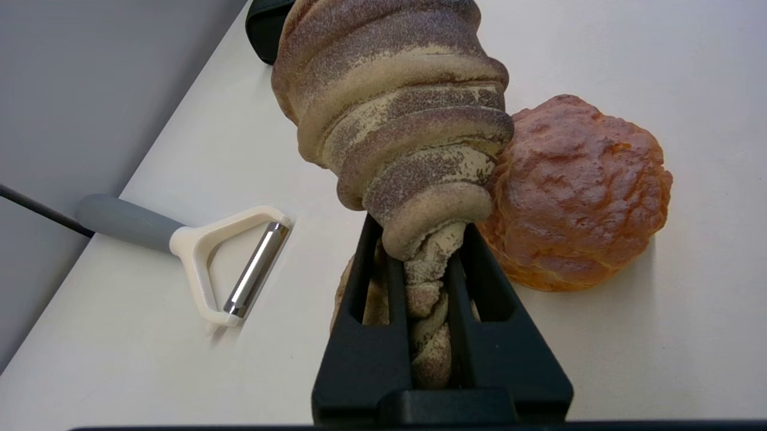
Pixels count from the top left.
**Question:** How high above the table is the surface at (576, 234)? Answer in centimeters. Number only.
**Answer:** 4.9

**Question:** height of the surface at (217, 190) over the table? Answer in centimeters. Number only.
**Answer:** 0.0

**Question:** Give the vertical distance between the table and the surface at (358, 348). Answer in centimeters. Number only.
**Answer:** 9.8

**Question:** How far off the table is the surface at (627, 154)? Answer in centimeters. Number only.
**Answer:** 5.6

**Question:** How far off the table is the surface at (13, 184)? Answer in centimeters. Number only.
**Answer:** 5.1

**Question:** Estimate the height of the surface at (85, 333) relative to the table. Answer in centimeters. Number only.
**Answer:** 0.0

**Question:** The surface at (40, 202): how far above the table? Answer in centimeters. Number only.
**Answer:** 3.5

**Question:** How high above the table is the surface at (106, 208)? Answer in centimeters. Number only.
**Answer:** 1.8

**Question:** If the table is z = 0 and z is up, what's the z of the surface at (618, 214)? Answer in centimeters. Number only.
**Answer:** 5.1

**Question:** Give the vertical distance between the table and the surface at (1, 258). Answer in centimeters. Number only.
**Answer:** 3.3

